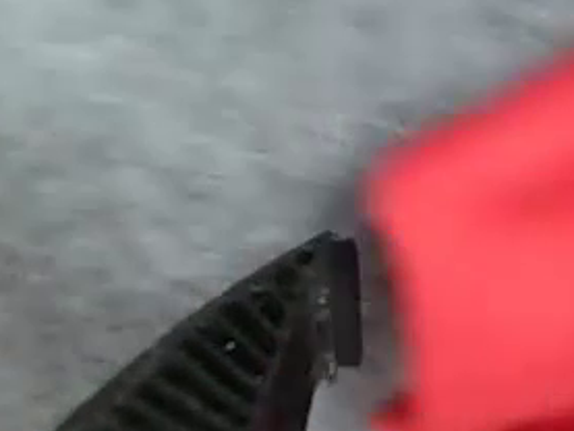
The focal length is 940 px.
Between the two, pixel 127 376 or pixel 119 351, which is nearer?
pixel 127 376

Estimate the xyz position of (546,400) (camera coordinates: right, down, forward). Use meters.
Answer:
(0.035, 0.025, 0.126)

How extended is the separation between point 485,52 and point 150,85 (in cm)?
4.3

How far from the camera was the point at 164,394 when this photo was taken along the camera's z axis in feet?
0.339

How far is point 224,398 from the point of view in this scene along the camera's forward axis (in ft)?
0.338

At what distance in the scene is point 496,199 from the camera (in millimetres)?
116

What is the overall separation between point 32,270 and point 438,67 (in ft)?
0.206

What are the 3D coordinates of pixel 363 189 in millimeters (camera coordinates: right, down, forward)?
(10, -3, 127)

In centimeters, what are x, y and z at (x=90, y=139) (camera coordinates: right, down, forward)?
(-2.5, -1.0, 12.7)

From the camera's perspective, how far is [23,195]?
0.431 feet

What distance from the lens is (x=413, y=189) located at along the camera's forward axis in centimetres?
11.8

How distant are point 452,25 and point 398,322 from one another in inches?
1.70

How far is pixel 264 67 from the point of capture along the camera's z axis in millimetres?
120

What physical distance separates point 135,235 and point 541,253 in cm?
5.5

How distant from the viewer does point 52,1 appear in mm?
118

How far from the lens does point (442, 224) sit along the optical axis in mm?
118

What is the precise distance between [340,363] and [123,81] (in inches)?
1.94

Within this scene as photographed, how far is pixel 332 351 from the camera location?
132mm
